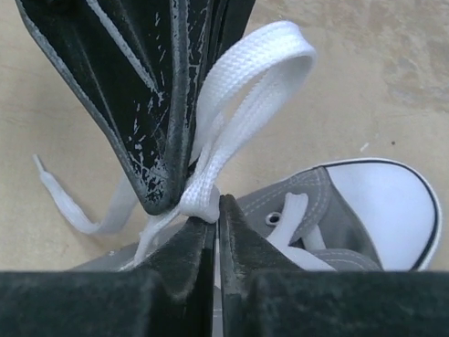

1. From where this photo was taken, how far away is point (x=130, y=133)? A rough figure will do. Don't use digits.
twelve centimetres
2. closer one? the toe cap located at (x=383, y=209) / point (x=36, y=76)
the toe cap located at (x=383, y=209)
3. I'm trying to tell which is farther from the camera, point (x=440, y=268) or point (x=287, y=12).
point (x=287, y=12)
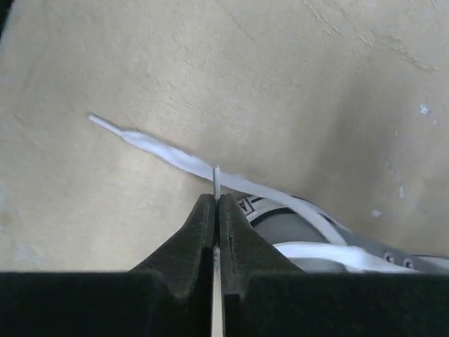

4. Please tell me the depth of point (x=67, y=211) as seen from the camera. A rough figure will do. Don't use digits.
twenty centimetres
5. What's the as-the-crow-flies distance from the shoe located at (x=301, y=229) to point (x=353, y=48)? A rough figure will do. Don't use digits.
ten centimetres
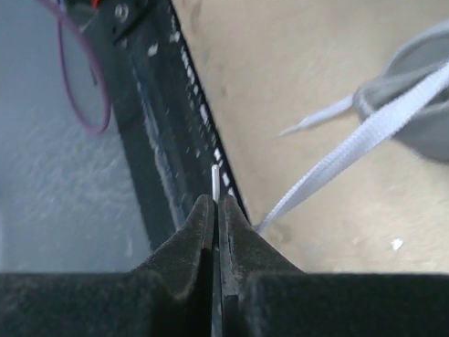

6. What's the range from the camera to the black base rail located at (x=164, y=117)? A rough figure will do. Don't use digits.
thirty-five centimetres
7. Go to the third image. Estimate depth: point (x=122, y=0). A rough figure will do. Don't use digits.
thirty-seven centimetres
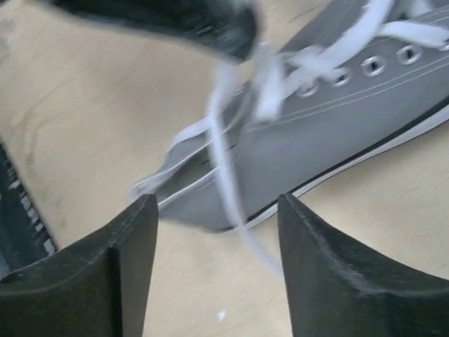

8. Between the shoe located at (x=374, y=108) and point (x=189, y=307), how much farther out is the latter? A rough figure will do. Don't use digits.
nine centimetres
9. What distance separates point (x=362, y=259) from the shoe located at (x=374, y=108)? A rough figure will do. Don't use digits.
twelve centimetres
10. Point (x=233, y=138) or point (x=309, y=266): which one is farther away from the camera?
point (x=233, y=138)
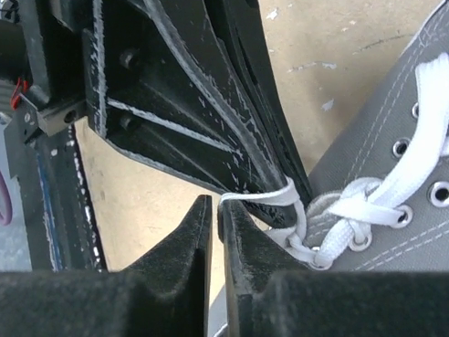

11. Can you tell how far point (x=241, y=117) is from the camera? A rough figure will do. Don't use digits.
twelve centimetres
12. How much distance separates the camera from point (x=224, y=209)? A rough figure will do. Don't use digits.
thirteen centimetres
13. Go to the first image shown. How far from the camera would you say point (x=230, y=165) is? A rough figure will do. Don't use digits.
twenty-six centimetres
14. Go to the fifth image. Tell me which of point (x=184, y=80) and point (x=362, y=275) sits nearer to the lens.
point (x=362, y=275)
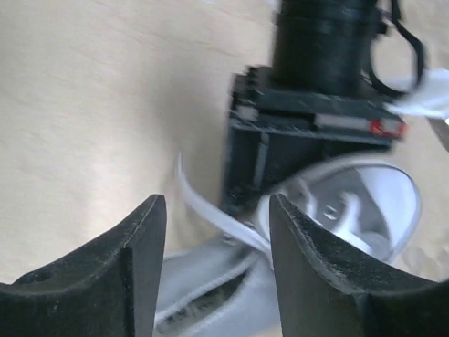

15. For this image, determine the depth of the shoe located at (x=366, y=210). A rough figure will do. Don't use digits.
twenty-nine centimetres
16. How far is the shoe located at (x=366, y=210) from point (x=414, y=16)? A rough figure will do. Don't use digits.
twenty-seven centimetres
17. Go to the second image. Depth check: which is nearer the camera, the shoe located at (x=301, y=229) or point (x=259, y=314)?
point (x=259, y=314)
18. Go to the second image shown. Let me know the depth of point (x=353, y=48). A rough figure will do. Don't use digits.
twenty-two centimetres
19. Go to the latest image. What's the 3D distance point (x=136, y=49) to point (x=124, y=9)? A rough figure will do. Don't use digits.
four centimetres
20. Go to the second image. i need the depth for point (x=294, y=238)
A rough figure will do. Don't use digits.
twenty centimetres
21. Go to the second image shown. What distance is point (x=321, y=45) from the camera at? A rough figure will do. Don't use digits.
twenty-one centimetres
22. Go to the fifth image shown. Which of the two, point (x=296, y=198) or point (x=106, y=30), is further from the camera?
point (x=296, y=198)
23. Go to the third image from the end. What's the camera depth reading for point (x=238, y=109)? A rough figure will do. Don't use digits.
nineteen centimetres
